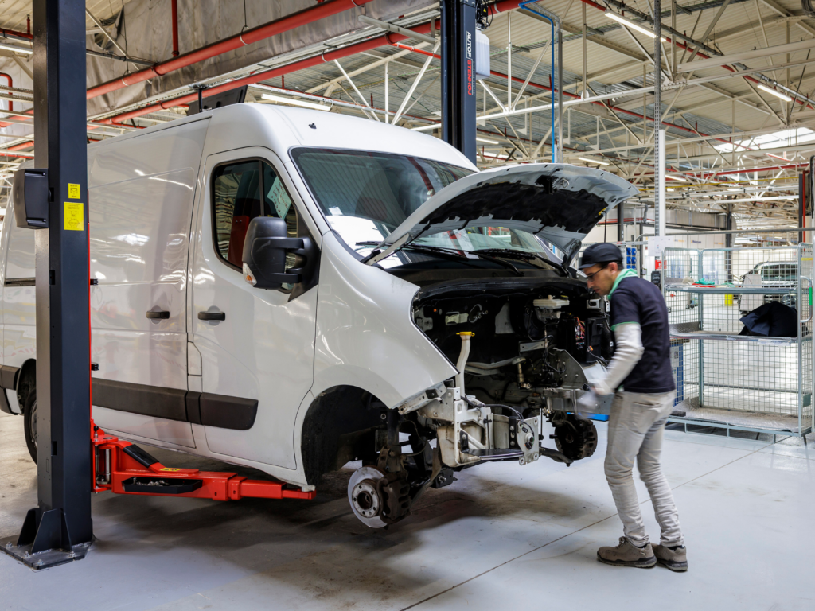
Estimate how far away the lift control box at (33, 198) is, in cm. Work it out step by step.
Opposite edges: (30, 168), (30, 228)
Physical span ≈ 31.0 cm
Apparent span = 228 − 168 = 60 px
Focal length ≈ 700 px
Depth = focal length × physical span ÷ apparent span = 700 × 31.0 ÷ 60 = 361.7 cm
